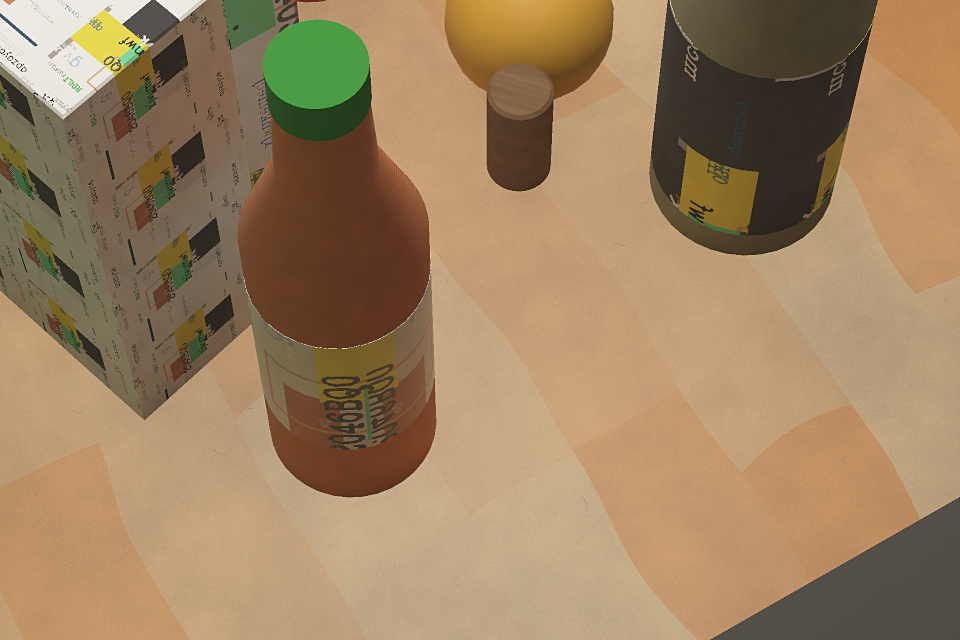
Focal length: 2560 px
The depth of the spot at 454,49 is 95.9 cm.
The depth at the cylinder at 519,126 is 92.4 cm.
The camera's distance to the bottle at 337,275 comes out to 77.5 cm.
Taking depth into account, the bottle at 337,275 and the spot at 213,39 are 8.2 cm apart.
